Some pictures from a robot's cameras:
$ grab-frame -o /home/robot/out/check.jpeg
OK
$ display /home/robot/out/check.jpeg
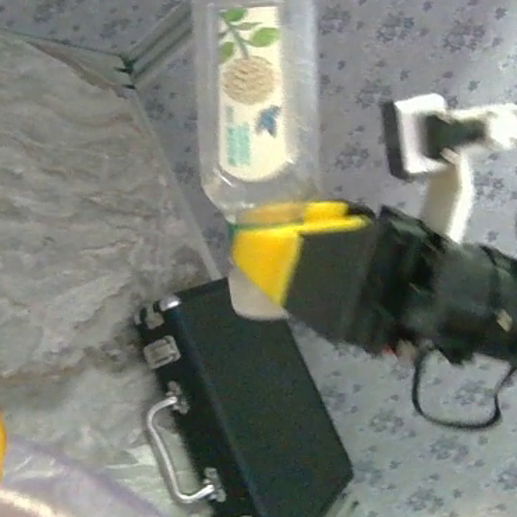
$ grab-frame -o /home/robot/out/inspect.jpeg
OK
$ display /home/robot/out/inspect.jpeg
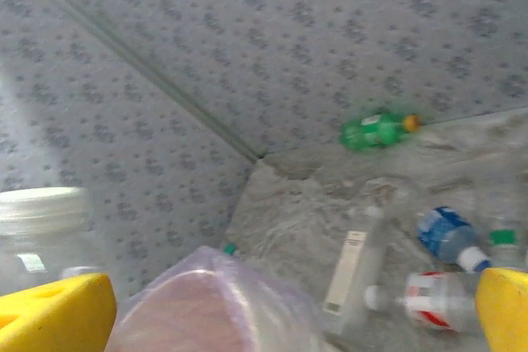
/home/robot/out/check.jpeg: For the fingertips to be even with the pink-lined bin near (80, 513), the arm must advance 1.0 inches.
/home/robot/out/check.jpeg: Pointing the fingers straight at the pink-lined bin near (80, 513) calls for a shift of 1.9 inches left and 2.2 inches down.
